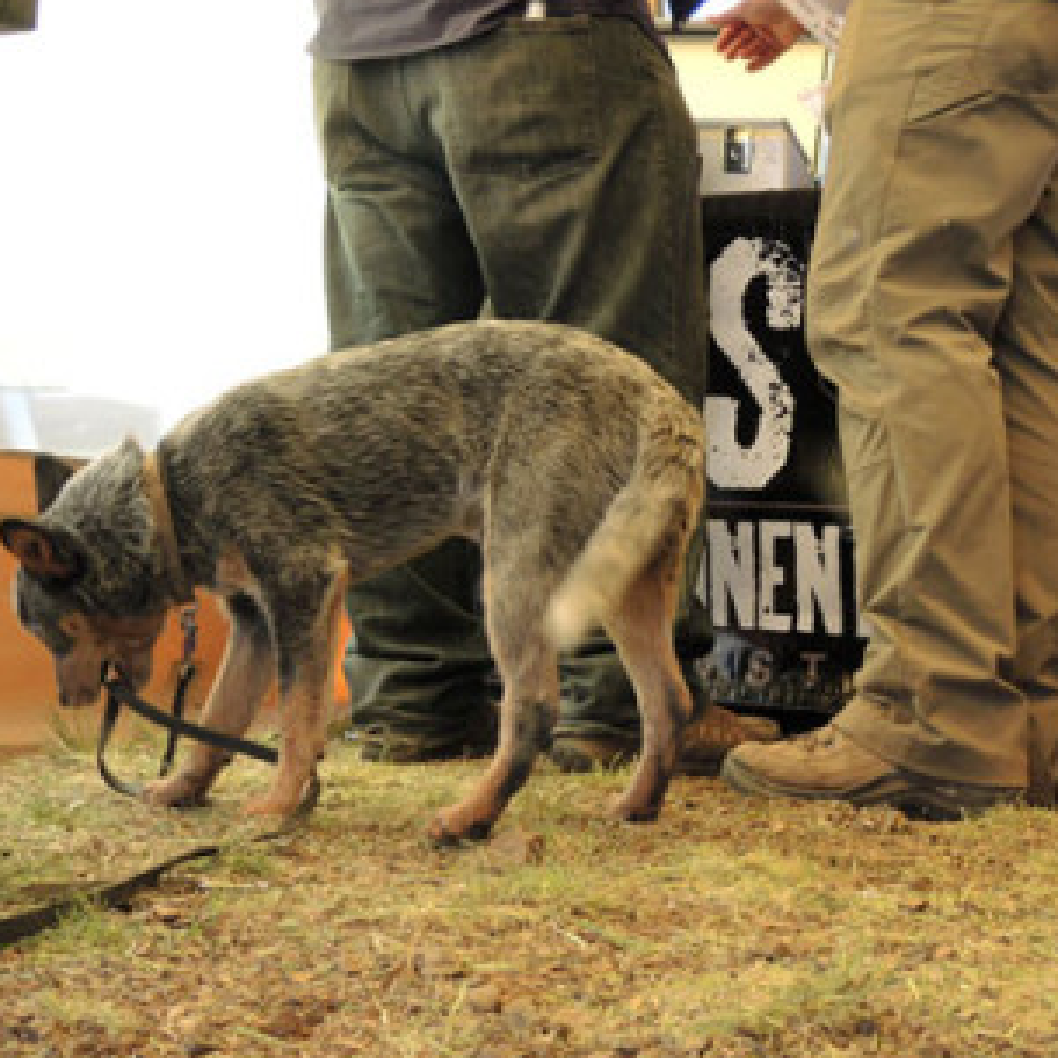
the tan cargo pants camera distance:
7 feet.
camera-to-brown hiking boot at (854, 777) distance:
7 feet.
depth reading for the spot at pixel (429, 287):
8 feet.
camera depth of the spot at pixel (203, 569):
7 feet.
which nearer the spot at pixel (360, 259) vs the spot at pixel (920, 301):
The spot at pixel (920, 301).
